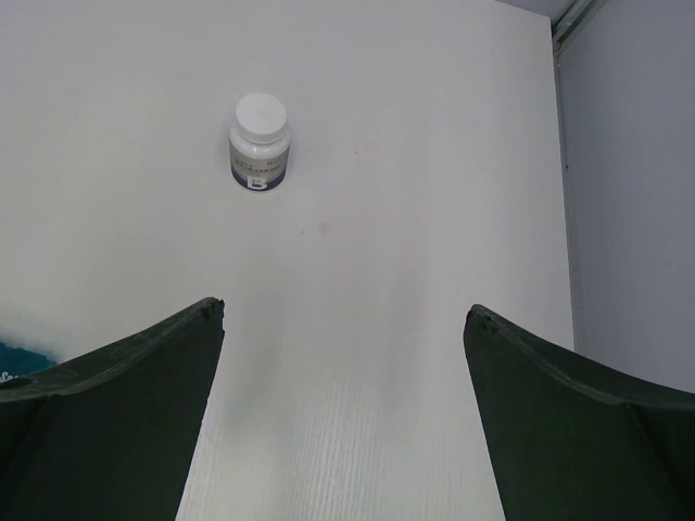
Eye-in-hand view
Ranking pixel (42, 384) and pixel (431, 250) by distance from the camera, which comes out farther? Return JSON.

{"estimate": "pixel (431, 250)"}

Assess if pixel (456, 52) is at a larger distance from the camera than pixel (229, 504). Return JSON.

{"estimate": true}

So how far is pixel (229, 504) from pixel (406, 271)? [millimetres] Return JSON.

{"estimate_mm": 239}

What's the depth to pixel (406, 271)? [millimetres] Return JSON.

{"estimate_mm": 401}

